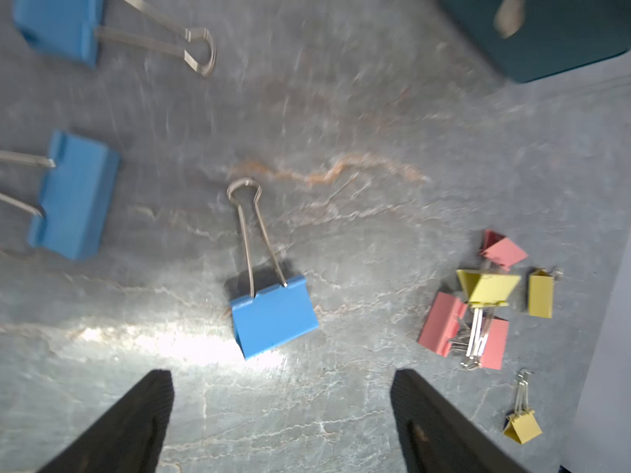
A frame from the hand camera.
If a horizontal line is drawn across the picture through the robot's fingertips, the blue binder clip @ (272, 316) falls above it.
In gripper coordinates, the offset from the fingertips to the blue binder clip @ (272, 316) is 0.3 centimetres to the left, 3.0 centimetres down and 6.3 centimetres forward.
